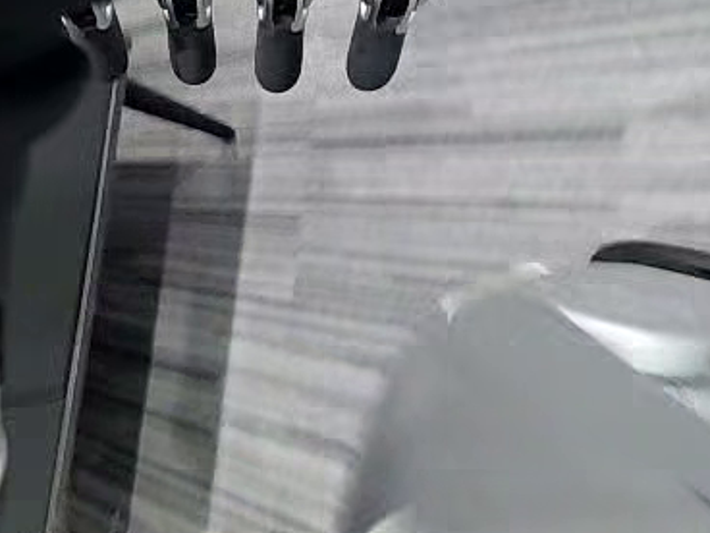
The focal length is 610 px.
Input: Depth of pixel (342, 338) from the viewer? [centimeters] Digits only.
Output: 70.6
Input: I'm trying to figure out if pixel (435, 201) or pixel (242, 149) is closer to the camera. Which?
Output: pixel (435, 201)
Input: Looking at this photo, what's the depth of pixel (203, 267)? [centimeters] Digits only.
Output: 80.5
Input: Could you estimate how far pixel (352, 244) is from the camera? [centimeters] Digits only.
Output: 71.5
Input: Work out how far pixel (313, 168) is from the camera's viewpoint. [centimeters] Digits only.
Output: 74.9
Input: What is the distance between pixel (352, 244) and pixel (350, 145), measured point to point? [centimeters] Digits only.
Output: 11.9
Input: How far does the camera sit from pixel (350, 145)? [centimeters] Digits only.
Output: 73.0
